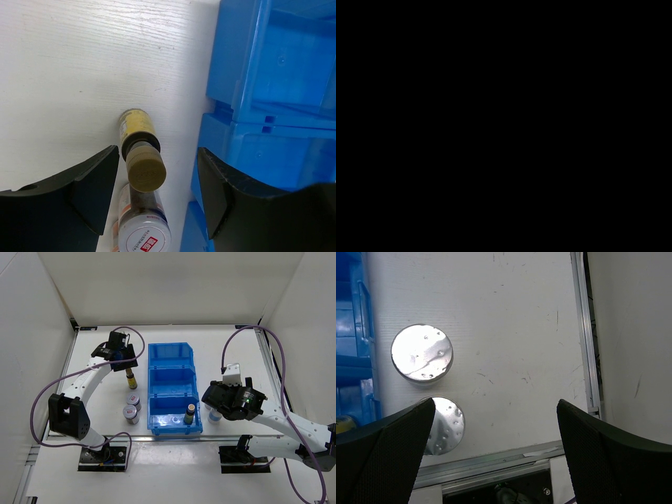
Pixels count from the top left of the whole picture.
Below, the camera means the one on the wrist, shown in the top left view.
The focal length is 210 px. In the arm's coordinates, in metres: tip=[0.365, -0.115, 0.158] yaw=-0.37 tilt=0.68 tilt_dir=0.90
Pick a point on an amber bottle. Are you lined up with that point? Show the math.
Amber bottle: pixel (137, 131)
Where the gripper would land if lowered straight down: (154, 148)
Error right in the image ≈ -0.008 m
Error up in the image ≈ 0.003 m
Image right, in the arm's axes = (cos(yaw), sin(yaw)) = (cos(-0.37), sin(-0.37)) = (0.932, -0.362)
Image up, in the arm's axes = (-sin(yaw), cos(yaw)) = (0.362, 0.932)
Move = error right × image right + error up × image up = -0.008 × (0.932, -0.362) + 0.003 × (0.362, 0.932) = (-0.006, 0.006) m
New position = tip + move = (0.365, -0.115) + (-0.006, 0.006) = (0.359, -0.109) m
Length of the move = √((-0.006)² + 0.006²) = 0.008 m
Lined up (within 0.02 m)? 0.008 < 0.02, so yes
